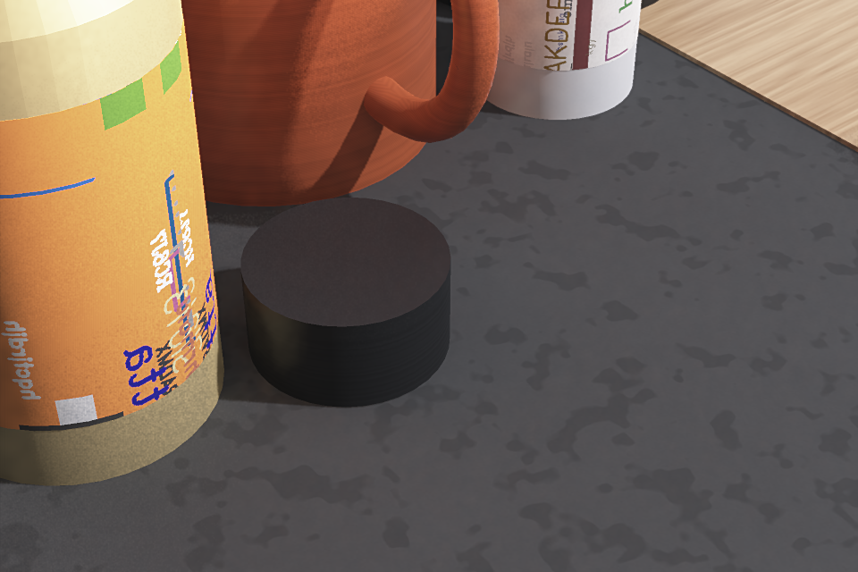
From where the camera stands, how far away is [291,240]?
31.2 centimetres

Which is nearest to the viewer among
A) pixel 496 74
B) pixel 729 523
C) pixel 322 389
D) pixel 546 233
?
pixel 729 523

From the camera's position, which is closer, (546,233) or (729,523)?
(729,523)

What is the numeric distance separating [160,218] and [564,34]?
0.147 metres

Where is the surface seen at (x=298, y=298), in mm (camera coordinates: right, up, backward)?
(-26, -3, -297)

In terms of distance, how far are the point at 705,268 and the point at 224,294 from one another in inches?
4.34

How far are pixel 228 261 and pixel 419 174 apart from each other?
0.185 ft

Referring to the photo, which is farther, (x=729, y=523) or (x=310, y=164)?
(x=310, y=164)

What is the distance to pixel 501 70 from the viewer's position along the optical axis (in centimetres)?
38.7

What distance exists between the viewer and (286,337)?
296 mm

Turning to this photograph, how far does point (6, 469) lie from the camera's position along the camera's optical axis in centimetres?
28.7

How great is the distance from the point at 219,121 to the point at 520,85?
0.085 m

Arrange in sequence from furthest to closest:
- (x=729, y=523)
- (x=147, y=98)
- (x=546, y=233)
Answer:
(x=546, y=233) → (x=729, y=523) → (x=147, y=98)

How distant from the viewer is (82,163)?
24.5 cm

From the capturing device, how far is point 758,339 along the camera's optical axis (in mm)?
321

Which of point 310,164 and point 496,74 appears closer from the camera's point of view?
point 310,164

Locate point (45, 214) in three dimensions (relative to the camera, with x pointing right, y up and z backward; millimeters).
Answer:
(-64, 12, -248)

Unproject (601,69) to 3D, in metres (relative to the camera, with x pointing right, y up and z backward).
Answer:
(0.045, 0.056, -0.384)

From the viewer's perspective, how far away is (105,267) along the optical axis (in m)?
0.259

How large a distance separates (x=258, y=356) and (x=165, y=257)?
0.046 m

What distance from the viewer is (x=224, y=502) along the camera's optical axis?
11.18 inches

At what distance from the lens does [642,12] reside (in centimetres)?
43.2

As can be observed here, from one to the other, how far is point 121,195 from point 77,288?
0.75 inches
